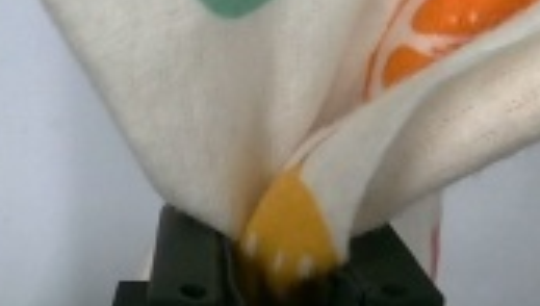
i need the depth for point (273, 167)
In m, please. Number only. 0.10
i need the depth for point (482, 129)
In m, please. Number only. 0.10
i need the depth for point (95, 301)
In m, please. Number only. 0.36
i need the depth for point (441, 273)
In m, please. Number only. 0.32
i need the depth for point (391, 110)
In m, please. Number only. 0.10
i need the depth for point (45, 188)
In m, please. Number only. 0.36
